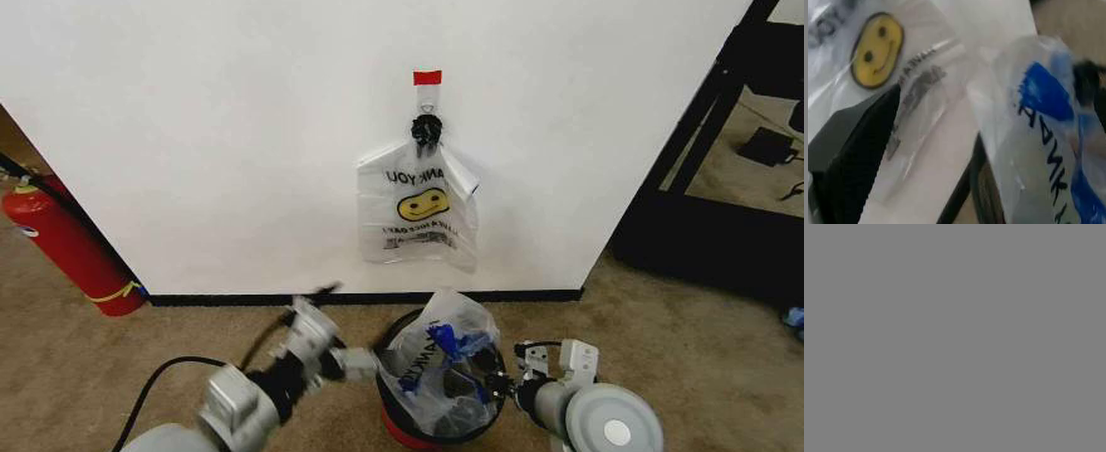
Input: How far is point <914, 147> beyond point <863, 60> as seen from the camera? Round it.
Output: 10 cm
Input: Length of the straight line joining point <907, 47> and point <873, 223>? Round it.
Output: 29 cm
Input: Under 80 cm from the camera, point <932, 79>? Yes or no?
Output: Yes
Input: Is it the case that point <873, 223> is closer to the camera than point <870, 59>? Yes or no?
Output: No
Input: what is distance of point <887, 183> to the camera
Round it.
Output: 50 cm
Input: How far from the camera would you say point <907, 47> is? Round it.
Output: 51 cm
